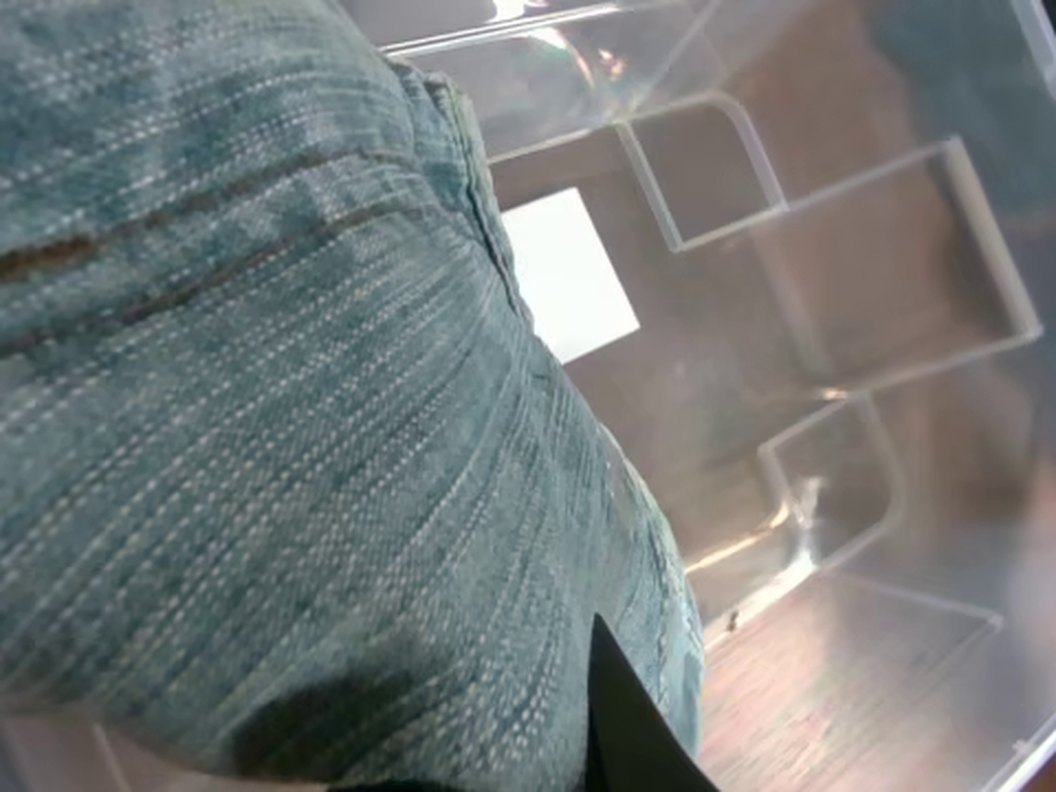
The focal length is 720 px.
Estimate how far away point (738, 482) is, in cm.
34.7
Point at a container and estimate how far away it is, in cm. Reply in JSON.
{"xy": [896, 397], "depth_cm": 39.9}
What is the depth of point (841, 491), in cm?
37.2
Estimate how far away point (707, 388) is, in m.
0.35
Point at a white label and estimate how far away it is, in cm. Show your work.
Position in the image: (568, 287)
Opposite edges: (530, 203), (596, 347)
Apparent span = sqrt((596 - 530)**2 + (347 - 203)**2) = 158 px
Real span ~ 7.2 cm
Distance = focal length * real span / apparent span = 720 * 7.2 / 158 = 32.8 cm
